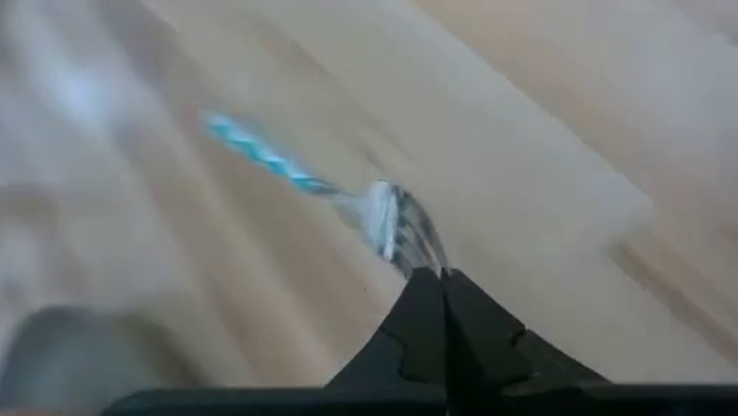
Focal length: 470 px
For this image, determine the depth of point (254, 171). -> approx. 231 mm
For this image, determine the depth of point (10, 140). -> approx. 403 mm
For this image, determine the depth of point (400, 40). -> approx. 184 mm
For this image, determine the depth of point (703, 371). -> approx. 126 mm
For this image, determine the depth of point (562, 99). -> approx. 148 mm
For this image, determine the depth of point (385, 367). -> approx. 63 mm
